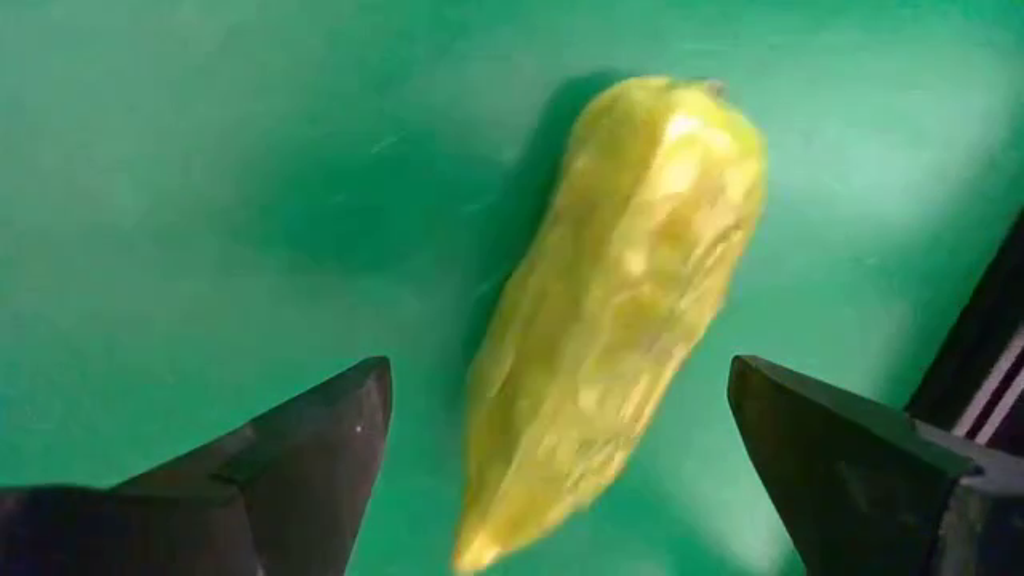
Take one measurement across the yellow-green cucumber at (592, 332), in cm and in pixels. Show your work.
Actual size ~ 4.9 cm
Edge pixels: (501, 293), (677, 369)
Apparent size = sqrt((677 - 501)**2 + (369 - 293)**2) = 192 px
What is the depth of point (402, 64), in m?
0.12
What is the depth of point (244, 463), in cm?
6.2
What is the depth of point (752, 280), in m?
0.16
